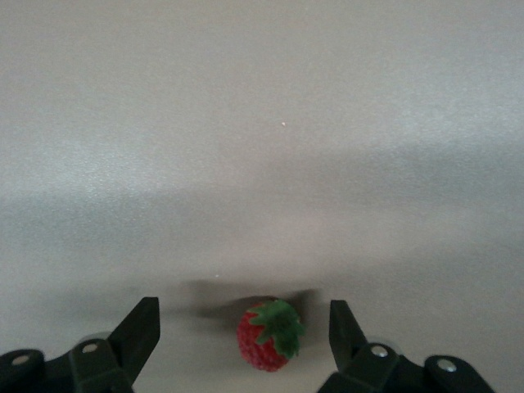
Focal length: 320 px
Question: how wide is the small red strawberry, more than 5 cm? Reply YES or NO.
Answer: NO

